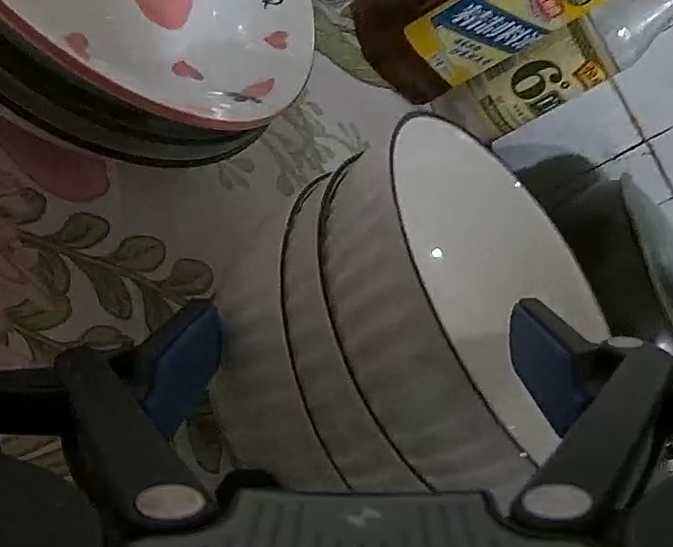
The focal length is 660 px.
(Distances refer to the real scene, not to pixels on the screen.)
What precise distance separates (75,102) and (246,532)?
0.389ft

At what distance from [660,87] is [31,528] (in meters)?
0.646

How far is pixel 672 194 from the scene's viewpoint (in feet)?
2.473

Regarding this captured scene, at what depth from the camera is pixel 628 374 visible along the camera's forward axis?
0.091 meters

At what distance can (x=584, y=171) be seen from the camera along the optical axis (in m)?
0.666

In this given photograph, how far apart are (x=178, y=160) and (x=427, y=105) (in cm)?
35.7

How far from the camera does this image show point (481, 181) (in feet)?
0.678

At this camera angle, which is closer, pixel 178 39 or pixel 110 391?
pixel 110 391

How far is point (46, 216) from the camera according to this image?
0.579 feet

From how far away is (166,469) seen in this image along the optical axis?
0.073 m

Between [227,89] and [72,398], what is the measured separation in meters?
0.148

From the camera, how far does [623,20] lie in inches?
16.97

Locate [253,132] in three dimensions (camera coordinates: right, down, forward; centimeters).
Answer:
(-2.7, -4.4, 20.4)

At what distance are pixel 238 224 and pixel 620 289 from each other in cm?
35.5

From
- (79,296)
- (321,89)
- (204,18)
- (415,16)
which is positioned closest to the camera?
(79,296)

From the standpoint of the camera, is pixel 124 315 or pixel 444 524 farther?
pixel 124 315

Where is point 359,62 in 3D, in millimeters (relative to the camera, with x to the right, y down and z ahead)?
(14, -134, 405)

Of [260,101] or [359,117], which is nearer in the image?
[260,101]

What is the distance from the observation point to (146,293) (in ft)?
0.652

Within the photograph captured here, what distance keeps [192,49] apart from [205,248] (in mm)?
72

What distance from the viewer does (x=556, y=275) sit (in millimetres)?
219

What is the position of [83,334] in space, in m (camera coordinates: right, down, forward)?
(-0.070, 0.019, 0.174)

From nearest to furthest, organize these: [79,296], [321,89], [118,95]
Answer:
[118,95] → [79,296] → [321,89]
